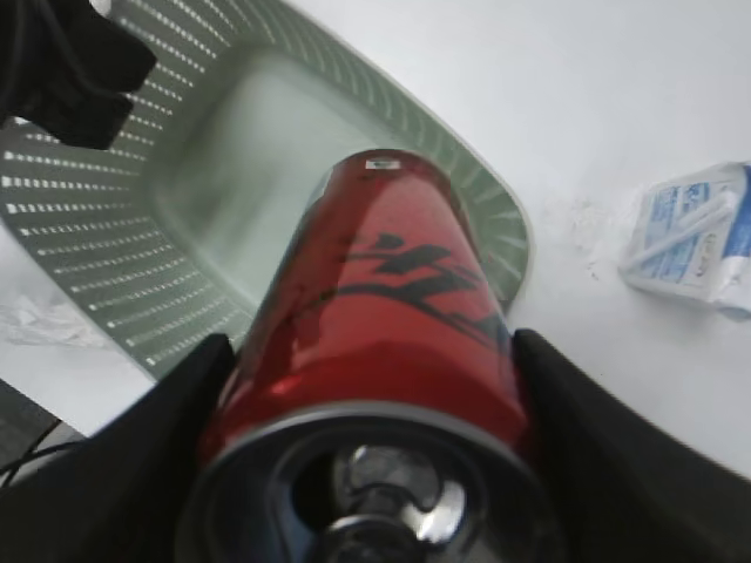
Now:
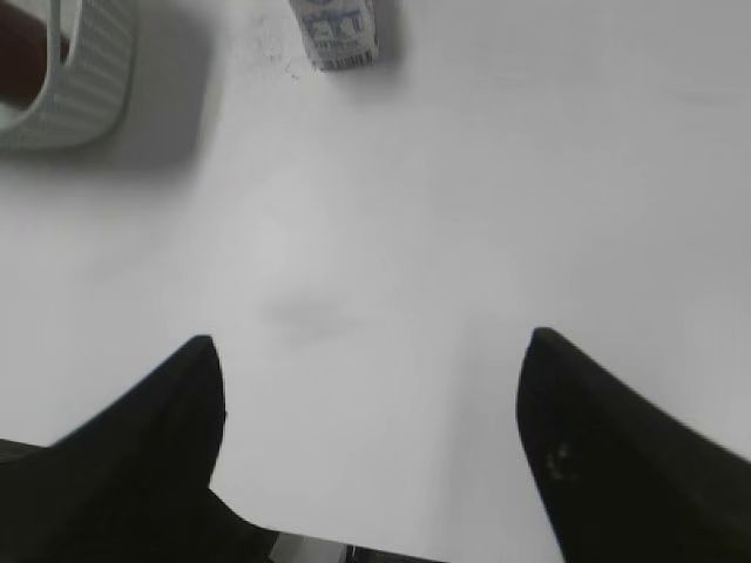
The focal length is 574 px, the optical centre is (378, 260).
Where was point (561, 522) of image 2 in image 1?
on the gripper
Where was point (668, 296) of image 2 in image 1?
out of view
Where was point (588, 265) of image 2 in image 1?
out of view
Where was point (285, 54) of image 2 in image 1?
[592, 254]
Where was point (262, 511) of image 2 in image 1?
out of view
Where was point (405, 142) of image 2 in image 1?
[678, 400]
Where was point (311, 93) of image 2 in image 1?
[602, 306]
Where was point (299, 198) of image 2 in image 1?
hidden
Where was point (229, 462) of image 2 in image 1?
out of view
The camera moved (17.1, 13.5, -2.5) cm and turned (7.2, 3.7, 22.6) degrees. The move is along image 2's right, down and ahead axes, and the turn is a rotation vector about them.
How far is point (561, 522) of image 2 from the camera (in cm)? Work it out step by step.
Match in image 1: it moves with the camera, so can't triangulate
Depth by eye ≈ 10.2 cm
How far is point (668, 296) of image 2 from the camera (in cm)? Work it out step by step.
Match in image 1: out of view, so can't triangulate
Depth by eye ≈ 36.2 cm
